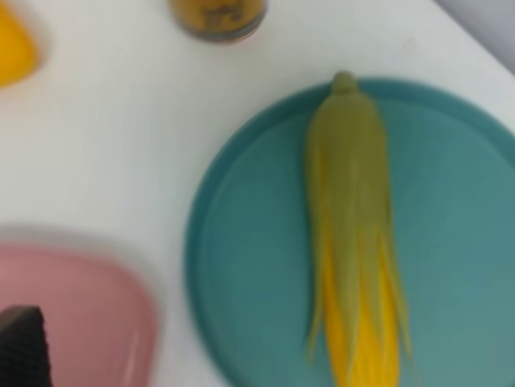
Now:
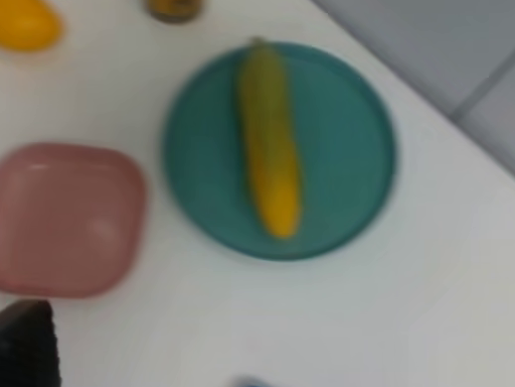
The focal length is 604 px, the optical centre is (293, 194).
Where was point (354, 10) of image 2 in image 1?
[512, 20]
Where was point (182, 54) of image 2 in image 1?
[224, 94]
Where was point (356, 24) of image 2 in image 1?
[513, 42]
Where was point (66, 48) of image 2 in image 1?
[49, 84]
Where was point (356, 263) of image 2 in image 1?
out of view
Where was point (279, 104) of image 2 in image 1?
[368, 201]
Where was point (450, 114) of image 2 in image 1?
out of view
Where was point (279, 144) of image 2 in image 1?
[363, 280]
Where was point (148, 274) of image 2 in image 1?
out of view
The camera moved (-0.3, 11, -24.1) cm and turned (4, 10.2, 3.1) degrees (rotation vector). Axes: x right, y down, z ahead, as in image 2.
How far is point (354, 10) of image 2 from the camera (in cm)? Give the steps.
In image 1: (512, 20)
Lens distortion: small
With the camera's turn undone = (512, 20) rotated by (-4, -10.2, -3.1) degrees = (386, 64)
Shift in y = 64 - 10 = 54 px
Pixels from centre = 64 - 194 = -130 px
Depth = (focal length * move down - pixels from centre * move ahead) / shift = (604 * 11 - (-130) * (-24.1)) / 54 = (6644 - 3133) / 54 = 3511 / 54 = 65.0 cm
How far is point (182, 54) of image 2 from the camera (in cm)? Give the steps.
In image 1: (224, 94)
Lens distortion: small
With the camera's turn undone = (224, 94) rotated by (-4, -10.2, -3.1) degrees = (108, 141)
Shift in y = 141 - 54 = 87 px
Pixels from centre = 141 - 194 = -53 px
Depth = (focal length * move down - pixels from centre * move ahead) / shift = (604 * 11 - (-53) * (-24.1)) / 87 = (6644 - 1277.3) / 87 = 5366.7 / 87 = 61.7 cm
